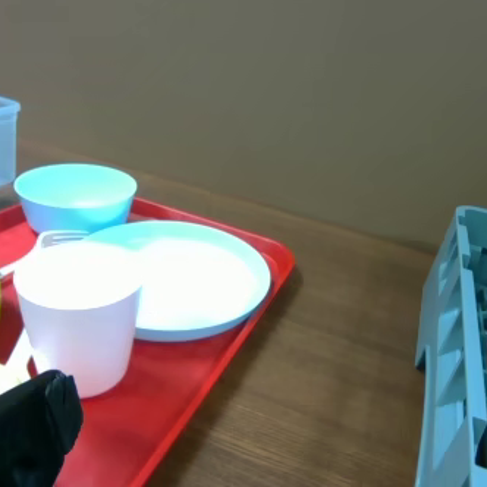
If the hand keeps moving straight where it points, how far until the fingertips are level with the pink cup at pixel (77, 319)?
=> 6.0 in.
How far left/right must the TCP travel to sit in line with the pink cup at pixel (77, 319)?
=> Left: 5.1 in.
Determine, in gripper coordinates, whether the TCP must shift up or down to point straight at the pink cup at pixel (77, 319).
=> Down.
